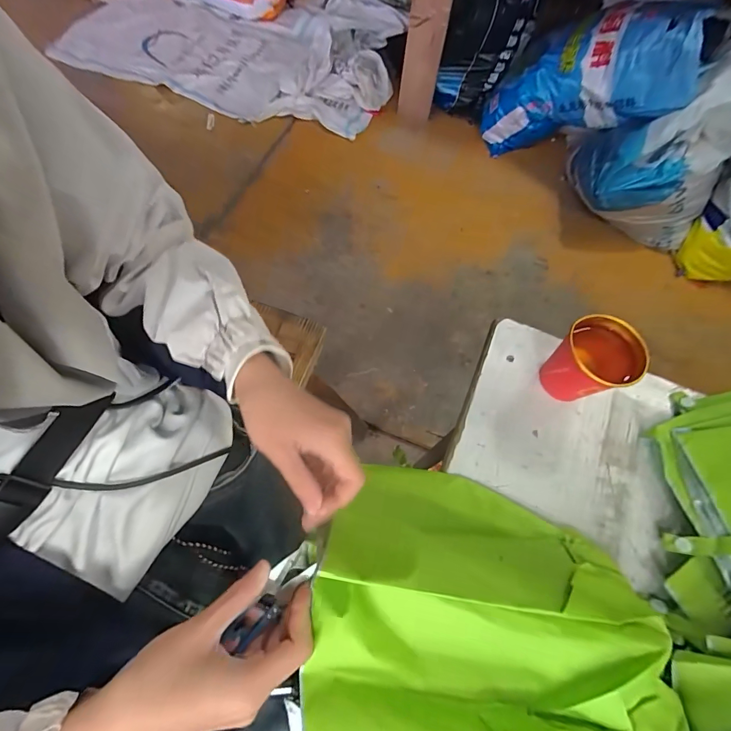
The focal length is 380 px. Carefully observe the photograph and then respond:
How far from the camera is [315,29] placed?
1773 mm

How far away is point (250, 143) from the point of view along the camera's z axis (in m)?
1.659

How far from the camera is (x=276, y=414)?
0.283 meters

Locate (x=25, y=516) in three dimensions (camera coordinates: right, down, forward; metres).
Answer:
(-0.254, 0.113, 0.287)

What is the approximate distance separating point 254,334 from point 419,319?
1.053 metres

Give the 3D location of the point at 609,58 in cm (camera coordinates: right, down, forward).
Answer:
(75.7, -95.4, 119.2)

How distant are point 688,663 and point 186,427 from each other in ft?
1.489

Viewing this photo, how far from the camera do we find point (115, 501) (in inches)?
12.67

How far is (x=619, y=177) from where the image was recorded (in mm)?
1247

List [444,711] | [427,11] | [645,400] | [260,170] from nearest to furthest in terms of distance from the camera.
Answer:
[444,711], [645,400], [427,11], [260,170]

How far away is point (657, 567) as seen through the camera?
1.207 ft

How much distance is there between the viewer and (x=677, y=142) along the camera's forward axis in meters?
1.168

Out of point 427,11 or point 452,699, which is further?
point 427,11

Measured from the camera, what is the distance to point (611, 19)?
116.3 cm

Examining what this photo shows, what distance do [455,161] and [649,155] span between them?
25.92 inches

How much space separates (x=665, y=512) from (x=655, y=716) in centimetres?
17.8

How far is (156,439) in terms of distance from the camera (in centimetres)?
33.4

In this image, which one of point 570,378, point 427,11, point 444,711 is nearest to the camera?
point 444,711

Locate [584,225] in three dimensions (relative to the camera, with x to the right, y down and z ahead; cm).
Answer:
(83.0, -53.3, 145.9)

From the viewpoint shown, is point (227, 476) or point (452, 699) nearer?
point (452, 699)

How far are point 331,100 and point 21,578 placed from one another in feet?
6.486

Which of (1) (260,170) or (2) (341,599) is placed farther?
(1) (260,170)

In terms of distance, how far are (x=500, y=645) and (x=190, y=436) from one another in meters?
0.316
